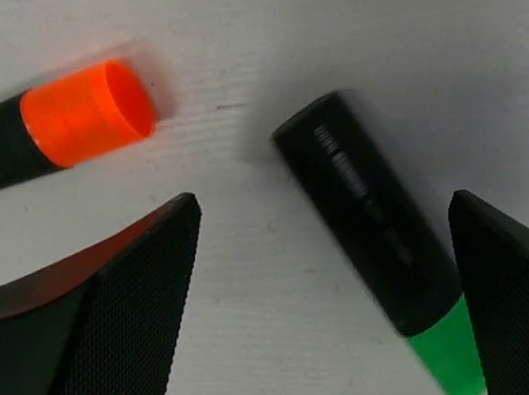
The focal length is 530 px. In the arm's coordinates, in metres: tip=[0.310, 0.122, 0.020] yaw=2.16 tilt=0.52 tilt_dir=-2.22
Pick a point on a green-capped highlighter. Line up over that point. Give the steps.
Green-capped highlighter: pixel (380, 229)
Going straight down, the gripper lands at: (324, 190)
Offset right in the picture ≈ 0.016 m
Offset up in the picture ≈ -0.008 m
Picture right, in the arm's axes = (cos(yaw), sin(yaw)) = (cos(2.16), sin(2.16)) = (-0.556, 0.831)
Picture up, in the arm's axes = (-sin(yaw), cos(yaw)) = (-0.831, -0.556)
Move = offset right × picture right + offset up × picture up = 0.016 × (-0.556, 0.831) + (-0.008) × (-0.831, -0.556) = (-0.002, 0.018) m
Goal = tip + move = (0.310, 0.122) + (-0.002, 0.018) = (0.308, 0.140) m
Length of the move = √((-0.002)² + 0.018²) = 0.018 m
Lined up before the move (within 0.02 m)? 0.018 < 0.02, so yes
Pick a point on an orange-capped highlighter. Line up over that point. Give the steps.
Orange-capped highlighter: pixel (96, 110)
Going straight down, the gripper lands at: (324, 190)
Offset right in the picture ≈ -0.067 m
Offset up in the picture ≈ 0.021 m
Picture right, in the arm's axes = (cos(yaw), sin(yaw)) = (cos(2.16), sin(2.16)) = (-0.556, 0.831)
Picture up, in the arm's axes = (-sin(yaw), cos(yaw)) = (-0.831, -0.556)
Move = offset right × picture right + offset up × picture up = -0.067 × (-0.556, 0.831) + 0.021 × (-0.831, -0.556) = (0.020, -0.067) m
Goal = tip + move = (0.310, 0.122) + (0.020, -0.067) = (0.330, 0.055) m
Length of the move = √(0.020² + (-0.067)²) = 0.070 m
Lined up before the move (within 0.02 m)? 0.070 ≥ 0.02, so no
